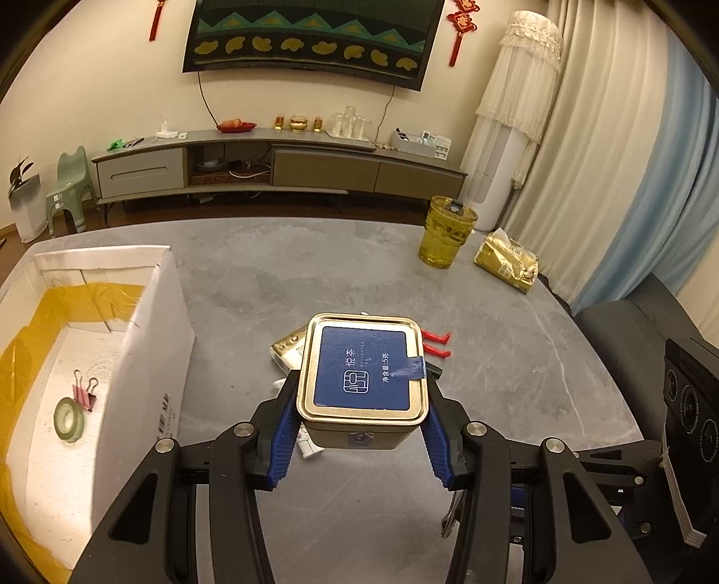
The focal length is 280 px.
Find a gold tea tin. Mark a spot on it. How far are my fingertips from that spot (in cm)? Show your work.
Where the fingertips would meet: pixel (358, 376), depth ≈ 13.1 cm
Gold tea tin: pixel (363, 373), depth ≈ 10.0 cm
Forward = object depth - fingertip depth = 10.0 - 13.1 = -3.1 cm
Right of the fingertips ≈ 0.2 cm
Down from the fingertips ≈ -0.9 cm
Distance = √(forward² + right² + down²) = √((-3.1)² + 0.2² + (-0.9)²) = 3.2 cm
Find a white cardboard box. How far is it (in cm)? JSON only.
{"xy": [156, 360], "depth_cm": 16.3}
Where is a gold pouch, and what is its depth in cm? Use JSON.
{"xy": [500, 254], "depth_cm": 49.4}
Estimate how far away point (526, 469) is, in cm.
6.1
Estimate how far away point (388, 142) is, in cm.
162.3
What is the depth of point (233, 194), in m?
1.501
